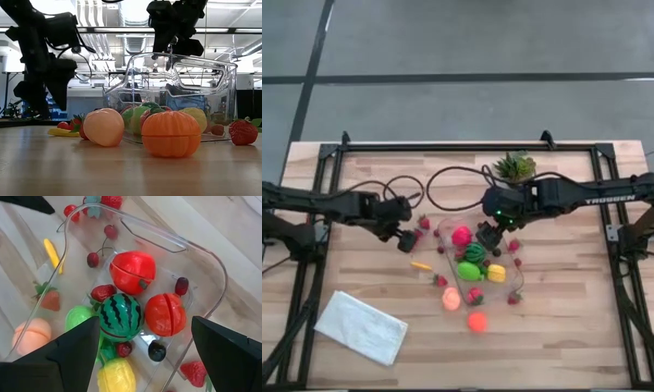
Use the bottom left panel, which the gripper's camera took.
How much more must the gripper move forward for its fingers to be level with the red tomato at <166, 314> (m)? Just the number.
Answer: 0.087
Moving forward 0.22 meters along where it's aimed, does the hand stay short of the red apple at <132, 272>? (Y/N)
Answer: N
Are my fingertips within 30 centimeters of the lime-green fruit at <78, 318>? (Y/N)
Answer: Y
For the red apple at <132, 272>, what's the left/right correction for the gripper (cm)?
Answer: left: 1.3
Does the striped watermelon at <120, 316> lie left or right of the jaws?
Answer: left
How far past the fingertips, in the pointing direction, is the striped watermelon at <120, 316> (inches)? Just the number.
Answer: 3.5
